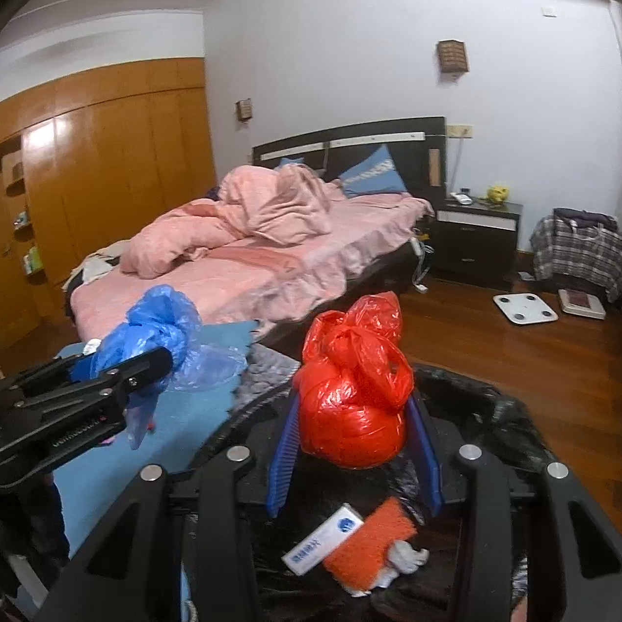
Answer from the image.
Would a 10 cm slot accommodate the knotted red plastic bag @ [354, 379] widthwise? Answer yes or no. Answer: Yes.
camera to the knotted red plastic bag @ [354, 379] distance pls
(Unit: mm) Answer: 118 mm.
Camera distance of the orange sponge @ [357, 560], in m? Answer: 0.24 m.
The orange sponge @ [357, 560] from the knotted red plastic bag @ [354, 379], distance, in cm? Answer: 26 cm.
